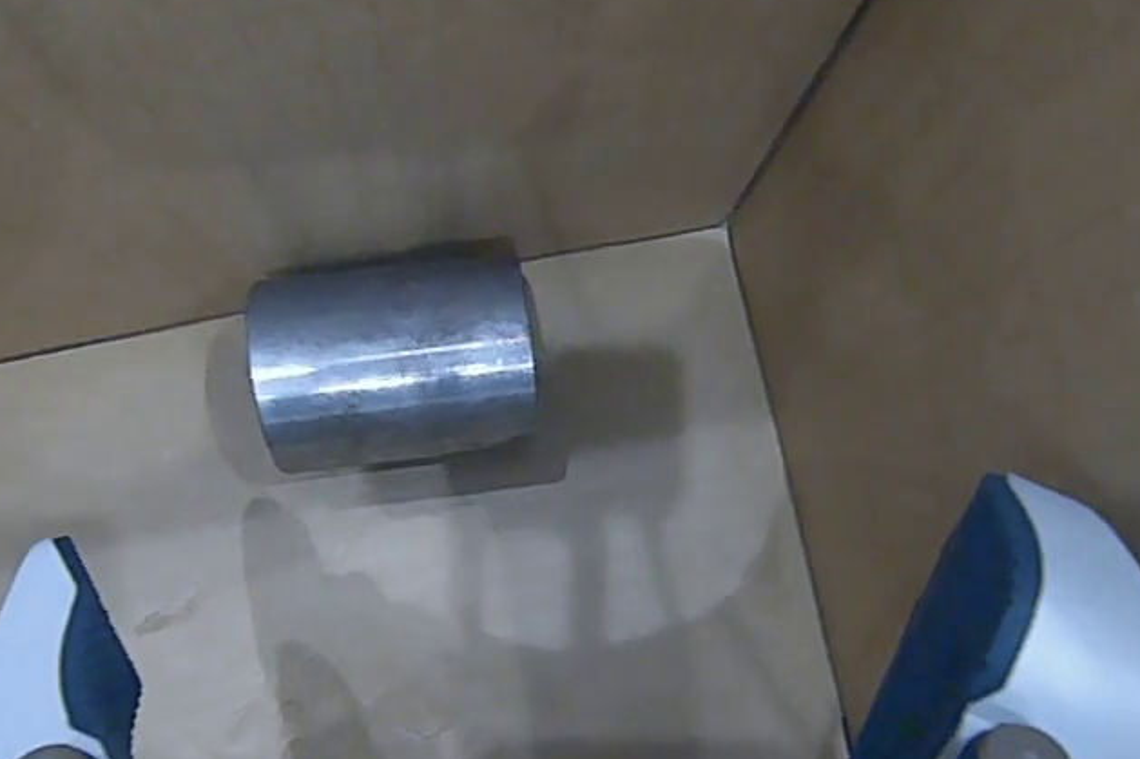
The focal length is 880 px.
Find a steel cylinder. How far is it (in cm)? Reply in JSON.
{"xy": [394, 370], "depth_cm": 15.7}
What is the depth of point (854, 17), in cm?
13.0
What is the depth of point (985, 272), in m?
0.111
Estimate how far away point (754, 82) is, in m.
0.141
